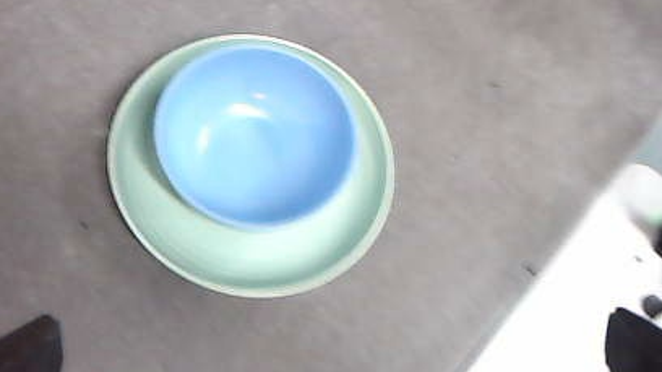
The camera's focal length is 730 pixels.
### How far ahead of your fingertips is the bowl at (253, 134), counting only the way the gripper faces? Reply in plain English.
40.4 centimetres in the pointing direction.

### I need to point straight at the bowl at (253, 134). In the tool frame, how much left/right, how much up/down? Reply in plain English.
It's 6.2 centimetres to the left and 10.3 centimetres down in the gripper's frame.

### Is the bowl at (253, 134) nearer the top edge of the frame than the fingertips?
Yes.

